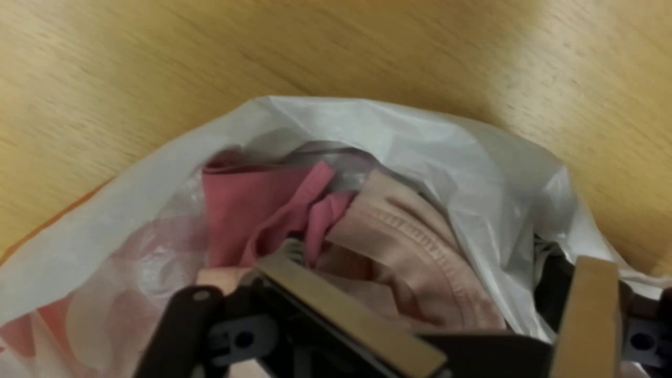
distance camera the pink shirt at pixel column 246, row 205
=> 169 mm
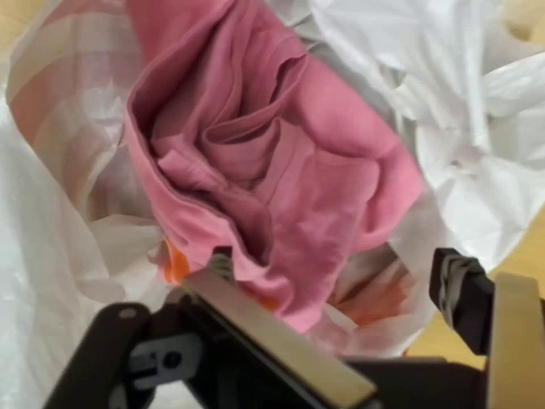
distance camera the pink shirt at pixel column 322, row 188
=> 249 mm
